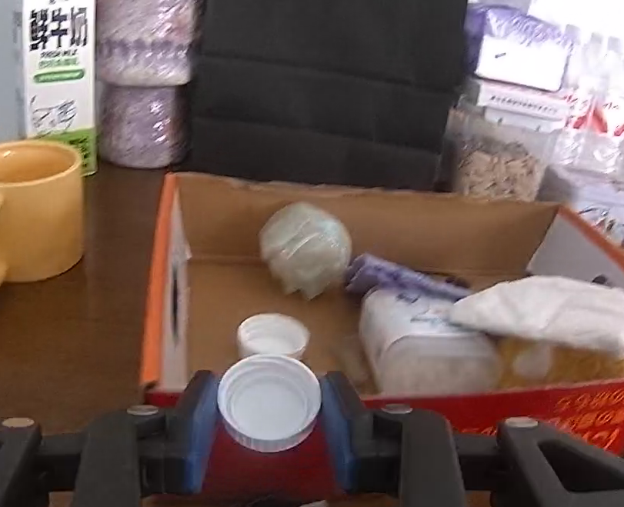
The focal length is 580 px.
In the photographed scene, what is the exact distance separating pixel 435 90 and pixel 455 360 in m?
0.330

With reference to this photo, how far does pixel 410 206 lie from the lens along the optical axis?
0.435 m

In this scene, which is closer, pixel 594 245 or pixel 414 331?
pixel 414 331

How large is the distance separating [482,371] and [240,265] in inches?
8.13

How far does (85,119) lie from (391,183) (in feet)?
1.038

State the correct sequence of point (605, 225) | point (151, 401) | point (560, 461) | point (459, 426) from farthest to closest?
point (605, 225) → point (459, 426) → point (151, 401) → point (560, 461)

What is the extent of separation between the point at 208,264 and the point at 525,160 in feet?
1.155

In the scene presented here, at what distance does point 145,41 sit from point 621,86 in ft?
1.816

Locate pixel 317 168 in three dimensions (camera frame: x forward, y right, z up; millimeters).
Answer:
(583, 6, 87)

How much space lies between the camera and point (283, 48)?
53.5cm

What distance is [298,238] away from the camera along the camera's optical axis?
380 mm

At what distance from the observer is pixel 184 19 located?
0.526 meters

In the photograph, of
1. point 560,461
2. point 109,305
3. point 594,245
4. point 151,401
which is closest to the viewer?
point 560,461

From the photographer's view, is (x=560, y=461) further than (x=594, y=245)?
No

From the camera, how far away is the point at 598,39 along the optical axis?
1.966 ft

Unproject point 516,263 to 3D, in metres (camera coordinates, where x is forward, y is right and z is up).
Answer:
(0.483, 0.180, -0.009)

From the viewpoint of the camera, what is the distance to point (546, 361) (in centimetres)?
29.0

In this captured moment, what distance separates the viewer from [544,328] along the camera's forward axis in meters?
0.283

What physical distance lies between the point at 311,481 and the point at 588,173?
0.526 meters

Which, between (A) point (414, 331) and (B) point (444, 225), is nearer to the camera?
(A) point (414, 331)

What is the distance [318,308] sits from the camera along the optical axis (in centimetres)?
39.3

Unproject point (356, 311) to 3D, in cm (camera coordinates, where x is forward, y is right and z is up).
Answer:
(39.6, 3.1, -4.0)

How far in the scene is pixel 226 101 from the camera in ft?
1.832
